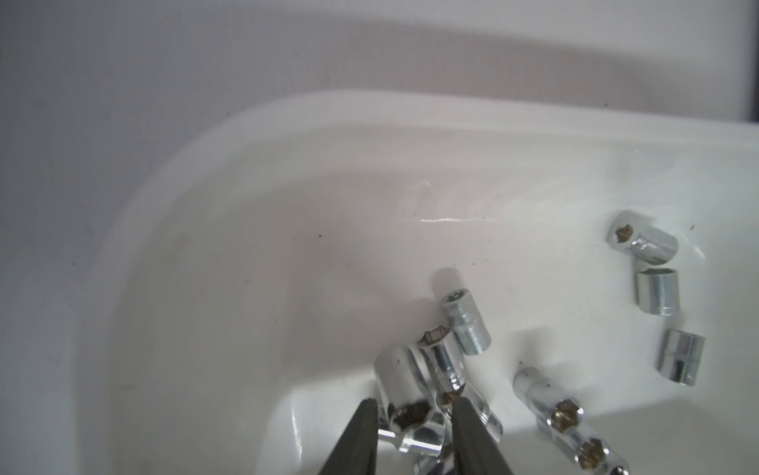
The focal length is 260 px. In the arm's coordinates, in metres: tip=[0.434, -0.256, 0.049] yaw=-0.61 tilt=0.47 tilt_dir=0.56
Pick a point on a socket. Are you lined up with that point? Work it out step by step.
Socket: pixel (402, 387)
Spot straight below the gripper: (389, 377)
Gap right in the image ≈ 0.005 m
Gap up in the image ≈ -0.002 m
Image right, in the arm's axes = (cos(yaw), sin(yaw)) = (cos(-0.61), sin(-0.61)) = (0.820, -0.573)
Image up, in the arm's axes = (-sin(yaw), cos(yaw)) = (0.573, 0.820)
Move = gap right · image right + gap up · image up = 0.005 · (0.820, -0.573) + (-0.002) · (0.573, 0.820) = (0.003, -0.005) m
Goal = tip + move = (0.434, -0.256) + (0.003, -0.005) = (0.437, -0.261) m
Distance to move = √(0.003² + (-0.005)²) = 0.006 m
Lined up (within 0.02 m)? 0.006 < 0.02, so yes
